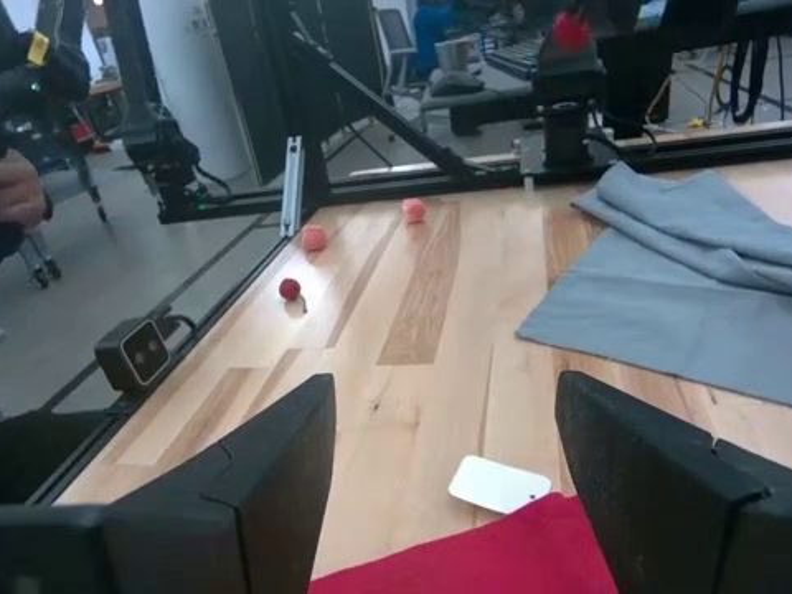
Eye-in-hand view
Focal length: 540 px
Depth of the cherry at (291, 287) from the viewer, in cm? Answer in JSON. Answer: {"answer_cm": 54.4}
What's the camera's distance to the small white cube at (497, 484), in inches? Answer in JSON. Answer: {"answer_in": 11.5}
